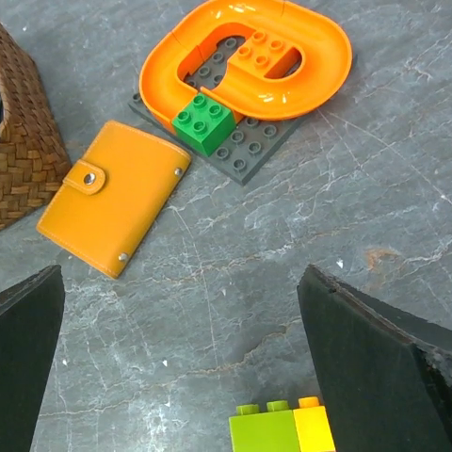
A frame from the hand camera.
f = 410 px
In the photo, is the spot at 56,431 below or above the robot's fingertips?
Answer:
below
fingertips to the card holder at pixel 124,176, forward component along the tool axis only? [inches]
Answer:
5.3 in
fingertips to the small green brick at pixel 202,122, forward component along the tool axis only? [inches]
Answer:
5.8 in
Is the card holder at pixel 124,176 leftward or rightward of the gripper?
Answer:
left
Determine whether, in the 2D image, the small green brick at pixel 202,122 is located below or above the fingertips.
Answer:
above
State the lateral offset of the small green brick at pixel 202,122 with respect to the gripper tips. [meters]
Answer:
right: 0.013 m
